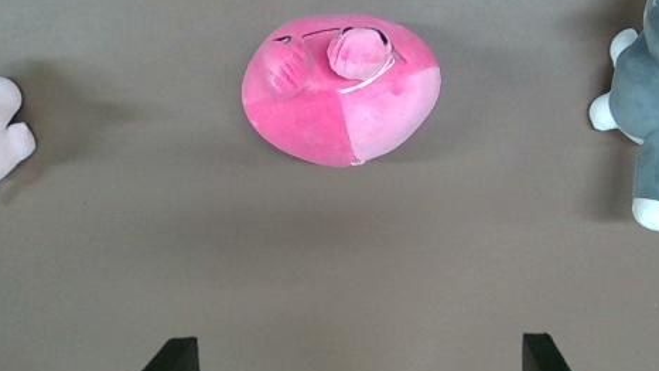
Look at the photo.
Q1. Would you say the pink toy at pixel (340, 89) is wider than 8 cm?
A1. Yep

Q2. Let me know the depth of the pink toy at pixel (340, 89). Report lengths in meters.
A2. 0.463

